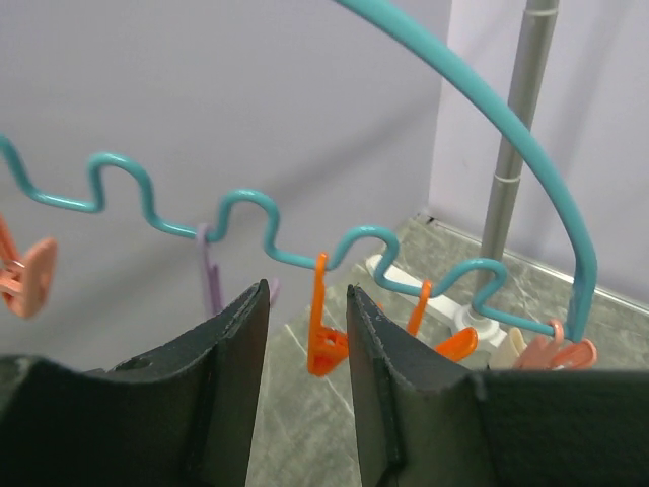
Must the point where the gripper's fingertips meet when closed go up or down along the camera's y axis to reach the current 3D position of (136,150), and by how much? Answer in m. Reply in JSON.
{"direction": "up", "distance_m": 0.096}

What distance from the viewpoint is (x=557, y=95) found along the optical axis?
21.08 inches

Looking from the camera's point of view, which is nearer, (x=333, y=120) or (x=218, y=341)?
(x=218, y=341)

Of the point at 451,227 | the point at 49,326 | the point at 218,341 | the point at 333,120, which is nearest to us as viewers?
the point at 218,341

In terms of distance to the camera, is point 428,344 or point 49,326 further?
point 428,344

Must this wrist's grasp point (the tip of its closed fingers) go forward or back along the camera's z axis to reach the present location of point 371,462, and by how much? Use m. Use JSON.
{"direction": "back", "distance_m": 0.072}

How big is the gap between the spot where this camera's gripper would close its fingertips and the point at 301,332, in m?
0.42

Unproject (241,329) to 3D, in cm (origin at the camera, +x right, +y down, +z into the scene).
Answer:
(-2.1, 2.1, 10.0)

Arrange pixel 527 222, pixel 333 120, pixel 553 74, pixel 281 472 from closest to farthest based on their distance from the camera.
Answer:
pixel 281 472 → pixel 333 120 → pixel 553 74 → pixel 527 222

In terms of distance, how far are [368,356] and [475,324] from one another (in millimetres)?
468

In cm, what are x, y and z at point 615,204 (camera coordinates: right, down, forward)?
(41.4, -5.9, 55.7)

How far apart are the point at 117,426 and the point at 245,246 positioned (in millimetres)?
415

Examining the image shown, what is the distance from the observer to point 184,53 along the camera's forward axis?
0.32 meters

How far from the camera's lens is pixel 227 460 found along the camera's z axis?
90 mm

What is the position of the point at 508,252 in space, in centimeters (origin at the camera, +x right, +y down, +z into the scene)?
(31.1, 1.0, 66.2)

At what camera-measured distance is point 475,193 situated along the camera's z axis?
704mm

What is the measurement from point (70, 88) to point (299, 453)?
40.0 centimetres

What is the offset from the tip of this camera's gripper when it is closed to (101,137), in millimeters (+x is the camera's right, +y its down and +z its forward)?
(-163, -101, 152)

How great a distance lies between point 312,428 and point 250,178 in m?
0.29

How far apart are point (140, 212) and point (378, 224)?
0.41 metres

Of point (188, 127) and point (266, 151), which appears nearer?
point (188, 127)

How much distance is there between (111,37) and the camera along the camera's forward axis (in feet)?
0.92

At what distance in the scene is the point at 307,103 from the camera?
0.45m

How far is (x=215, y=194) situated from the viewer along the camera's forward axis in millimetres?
399

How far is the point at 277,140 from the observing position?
0.43 m

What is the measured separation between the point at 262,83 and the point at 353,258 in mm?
332

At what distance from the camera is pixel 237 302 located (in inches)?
4.75
